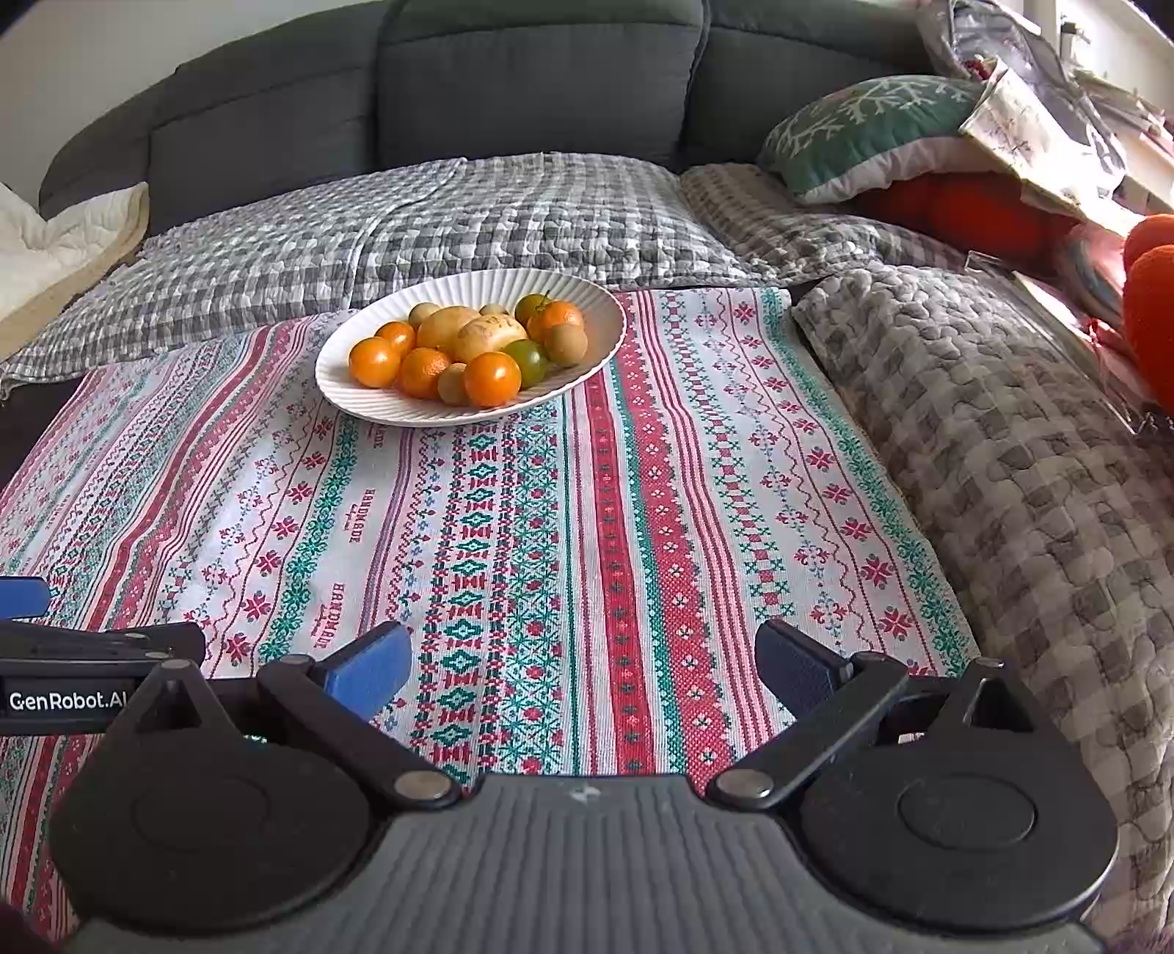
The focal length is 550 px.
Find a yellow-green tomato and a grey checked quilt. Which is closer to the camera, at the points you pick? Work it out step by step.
Yellow-green tomato: pixel (527, 352), depth ≈ 32.3 cm
Grey checked quilt: pixel (1045, 511), depth ≈ 19.9 cm
Depths: 19.9 < 32.3
Answer: grey checked quilt
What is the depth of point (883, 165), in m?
0.426
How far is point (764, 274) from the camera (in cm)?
43.6
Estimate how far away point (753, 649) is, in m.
0.221
